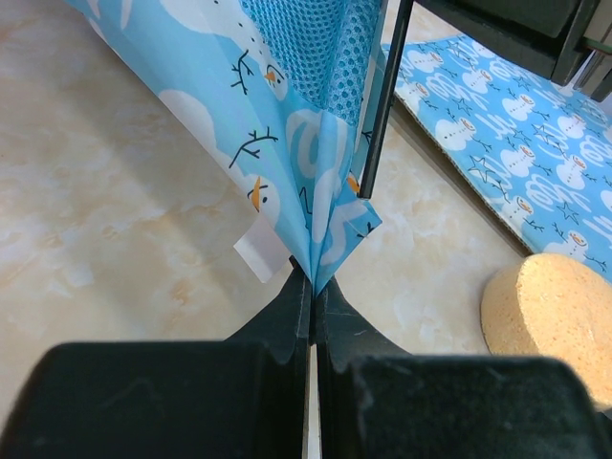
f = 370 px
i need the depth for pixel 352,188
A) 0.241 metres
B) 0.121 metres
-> B) 0.121 metres
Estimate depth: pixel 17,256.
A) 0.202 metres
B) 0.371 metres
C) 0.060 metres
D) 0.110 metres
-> A) 0.202 metres
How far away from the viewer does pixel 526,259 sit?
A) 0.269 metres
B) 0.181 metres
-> A) 0.269 metres
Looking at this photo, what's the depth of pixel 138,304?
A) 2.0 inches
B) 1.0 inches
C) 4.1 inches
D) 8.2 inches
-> D) 8.2 inches
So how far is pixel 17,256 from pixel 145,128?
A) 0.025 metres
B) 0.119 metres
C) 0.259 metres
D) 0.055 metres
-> B) 0.119 metres
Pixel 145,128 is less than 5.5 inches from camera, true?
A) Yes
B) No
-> B) No
